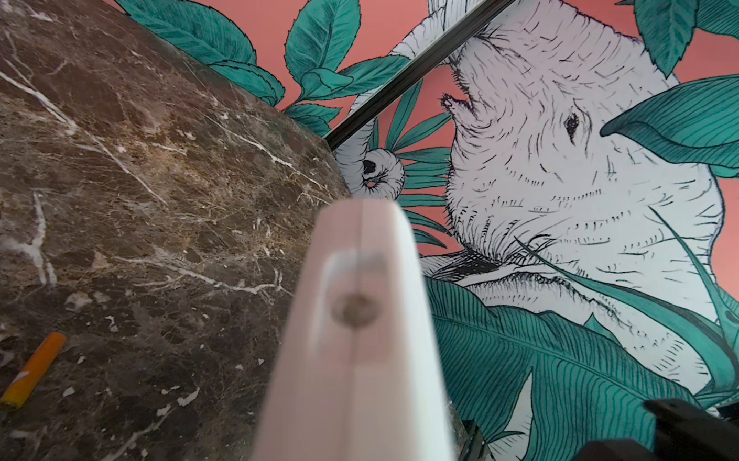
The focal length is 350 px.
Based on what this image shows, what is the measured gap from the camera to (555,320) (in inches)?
28.15

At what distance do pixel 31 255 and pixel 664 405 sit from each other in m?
0.356

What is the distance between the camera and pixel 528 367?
0.727 meters

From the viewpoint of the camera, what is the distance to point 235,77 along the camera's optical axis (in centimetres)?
68.0

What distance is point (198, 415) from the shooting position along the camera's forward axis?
0.887 ft

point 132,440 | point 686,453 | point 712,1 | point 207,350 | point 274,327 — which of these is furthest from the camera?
point 712,1

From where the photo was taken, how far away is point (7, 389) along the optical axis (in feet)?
0.612

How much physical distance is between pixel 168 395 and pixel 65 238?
132mm

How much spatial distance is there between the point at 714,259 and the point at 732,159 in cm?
16.3

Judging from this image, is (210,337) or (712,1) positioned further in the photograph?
(712,1)

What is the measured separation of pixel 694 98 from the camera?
2.141ft

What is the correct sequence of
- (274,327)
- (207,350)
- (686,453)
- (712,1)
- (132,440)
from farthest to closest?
(712,1) > (274,327) > (207,350) > (132,440) > (686,453)

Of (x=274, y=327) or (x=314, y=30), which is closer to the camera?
(x=274, y=327)

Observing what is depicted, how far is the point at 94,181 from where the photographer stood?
30.3cm

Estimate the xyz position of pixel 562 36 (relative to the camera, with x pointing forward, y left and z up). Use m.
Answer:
(0.765, -0.407, 0.383)

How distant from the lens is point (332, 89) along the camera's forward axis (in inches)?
32.66

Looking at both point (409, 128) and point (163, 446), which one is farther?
point (409, 128)

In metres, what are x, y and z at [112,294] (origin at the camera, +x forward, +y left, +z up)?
(0.265, 0.196, -0.046)

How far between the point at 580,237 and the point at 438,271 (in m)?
0.297

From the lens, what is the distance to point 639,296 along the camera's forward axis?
2.166 feet

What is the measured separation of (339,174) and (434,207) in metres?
0.240

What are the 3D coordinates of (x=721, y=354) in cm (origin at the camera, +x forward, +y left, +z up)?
(60.4, -60.7, -20.1)

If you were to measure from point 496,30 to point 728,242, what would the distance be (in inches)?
23.48
